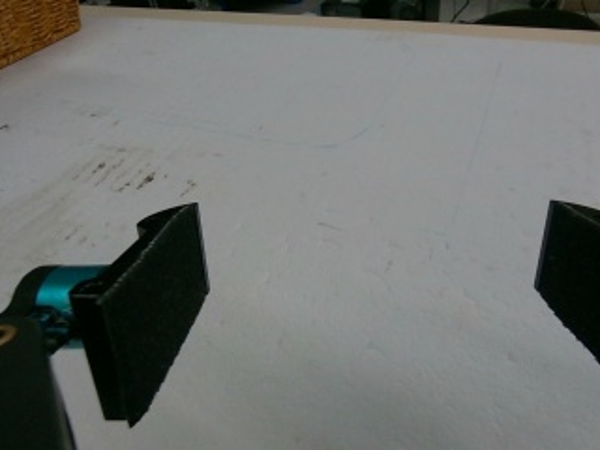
Identify the one closer to the camera: pixel (124, 261) or pixel (347, 36).
Answer:
pixel (124, 261)
camera to pixel (390, 87) longer than camera to pixel (482, 353)?
Answer:
yes
What's the z-distance of pixel (291, 164) from the camera? Use inches.
Answer:
10.2in
